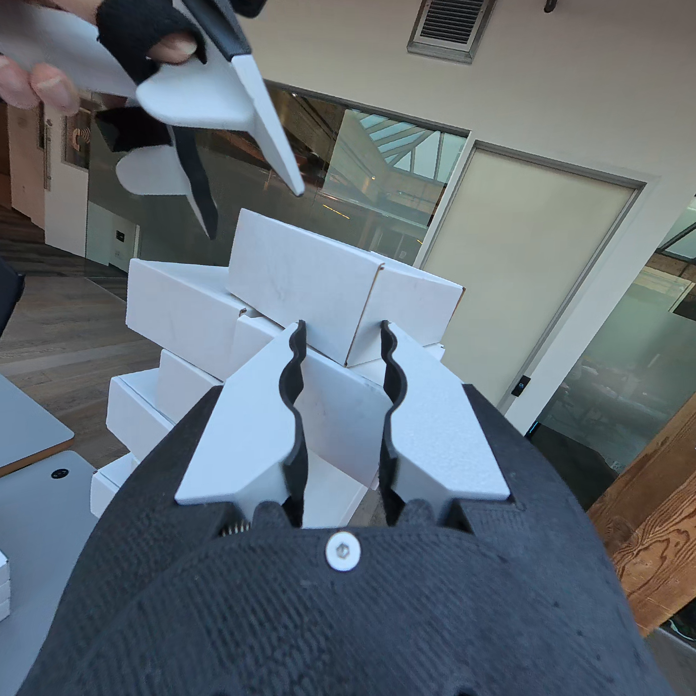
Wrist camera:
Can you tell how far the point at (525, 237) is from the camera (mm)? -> about 1836 mm
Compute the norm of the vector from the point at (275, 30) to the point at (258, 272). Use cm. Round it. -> about 298 cm
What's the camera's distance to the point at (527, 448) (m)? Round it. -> about 0.07 m
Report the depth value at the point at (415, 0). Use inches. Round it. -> about 68 in
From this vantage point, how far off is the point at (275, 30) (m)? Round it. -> about 2.09 m
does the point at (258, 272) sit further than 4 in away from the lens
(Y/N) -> Y
